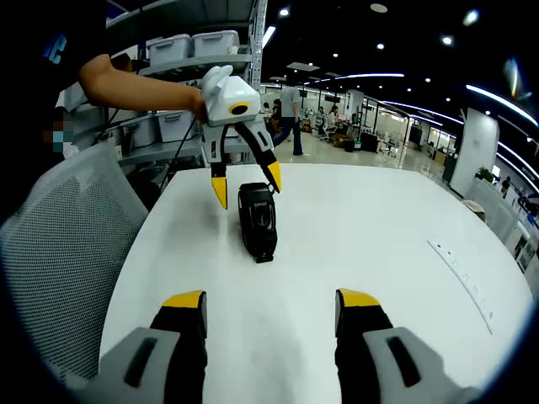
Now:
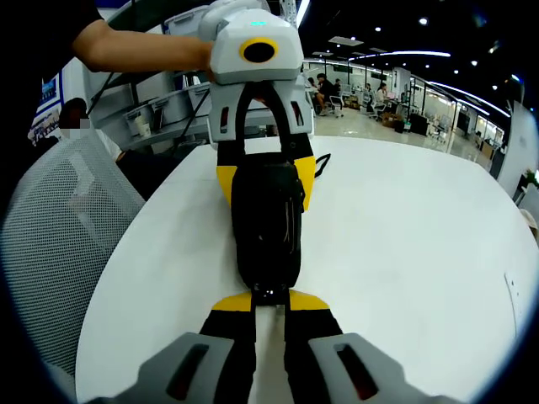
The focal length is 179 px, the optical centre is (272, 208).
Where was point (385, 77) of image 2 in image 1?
[338, 100]
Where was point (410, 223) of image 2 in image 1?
[336, 215]
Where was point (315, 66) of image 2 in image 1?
[271, 91]
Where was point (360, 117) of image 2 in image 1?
[311, 140]
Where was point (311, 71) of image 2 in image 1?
[266, 96]
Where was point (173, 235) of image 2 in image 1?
[184, 230]
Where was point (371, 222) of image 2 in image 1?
[309, 216]
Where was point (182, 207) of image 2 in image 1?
[184, 214]
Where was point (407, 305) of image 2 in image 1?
[335, 254]
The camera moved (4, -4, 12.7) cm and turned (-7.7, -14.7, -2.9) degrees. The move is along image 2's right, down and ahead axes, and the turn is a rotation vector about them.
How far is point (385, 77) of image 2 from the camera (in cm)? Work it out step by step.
In image 1: (338, 100)
Lens distortion: too large to triangulate
Estimated depth ≈ 378.2 cm
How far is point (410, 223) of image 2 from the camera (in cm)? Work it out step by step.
In image 1: (336, 215)
Lens distortion: too large to triangulate
Estimated depth ≈ 17.5 cm
